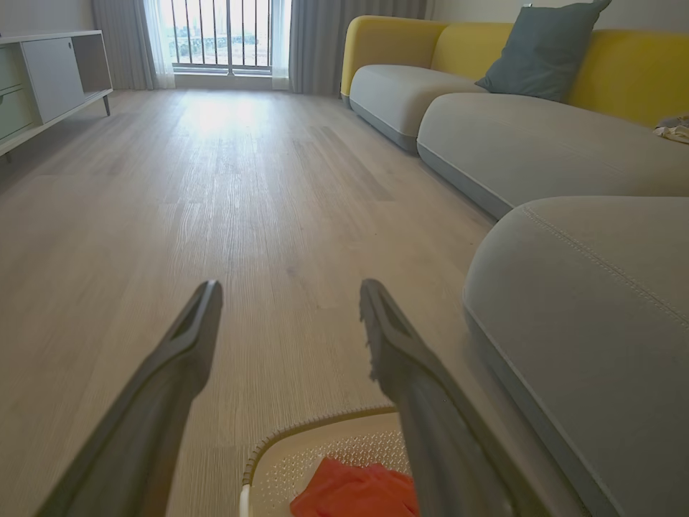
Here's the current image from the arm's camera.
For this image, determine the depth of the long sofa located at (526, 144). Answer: Approx. 1.139 meters
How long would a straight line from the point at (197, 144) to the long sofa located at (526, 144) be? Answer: Approx. 1.494 meters
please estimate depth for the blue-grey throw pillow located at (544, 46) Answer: Approx. 1.591 meters
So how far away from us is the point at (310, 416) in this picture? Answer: Approx. 0.604 meters
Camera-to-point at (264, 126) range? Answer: Approx. 2.200 meters
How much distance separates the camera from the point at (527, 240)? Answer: Approx. 0.592 meters
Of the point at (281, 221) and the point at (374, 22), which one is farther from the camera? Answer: The point at (374, 22)
